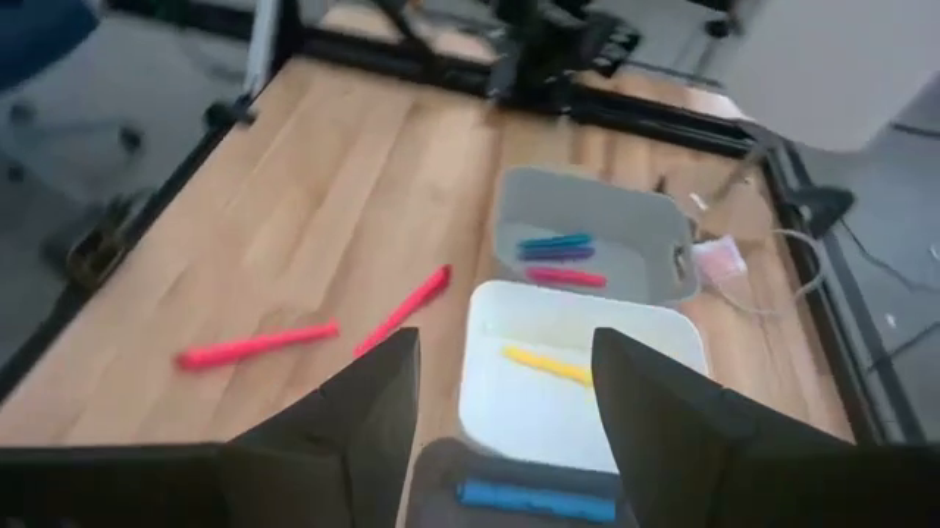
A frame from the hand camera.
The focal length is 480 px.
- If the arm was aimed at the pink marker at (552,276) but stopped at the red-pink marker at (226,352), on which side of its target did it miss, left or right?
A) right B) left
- B
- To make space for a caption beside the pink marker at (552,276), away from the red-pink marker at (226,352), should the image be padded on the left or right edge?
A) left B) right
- B
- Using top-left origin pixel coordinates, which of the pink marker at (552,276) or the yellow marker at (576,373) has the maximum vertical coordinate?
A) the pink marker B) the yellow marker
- B
